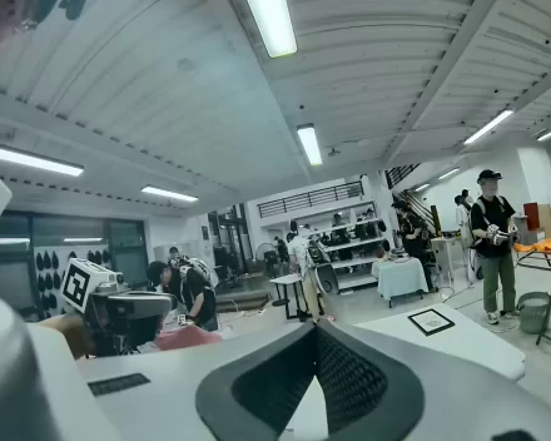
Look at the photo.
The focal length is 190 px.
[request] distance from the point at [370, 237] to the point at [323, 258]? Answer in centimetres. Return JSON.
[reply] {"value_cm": 165}
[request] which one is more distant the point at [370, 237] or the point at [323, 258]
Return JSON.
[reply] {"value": "point at [370, 237]"}
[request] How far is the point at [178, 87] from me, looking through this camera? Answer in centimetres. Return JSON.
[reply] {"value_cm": 160}
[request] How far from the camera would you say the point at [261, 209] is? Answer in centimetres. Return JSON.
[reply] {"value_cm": 492}
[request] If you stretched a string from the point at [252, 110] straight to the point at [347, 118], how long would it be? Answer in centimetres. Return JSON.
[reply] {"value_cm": 137}
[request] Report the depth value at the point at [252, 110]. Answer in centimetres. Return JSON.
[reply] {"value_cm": 216}
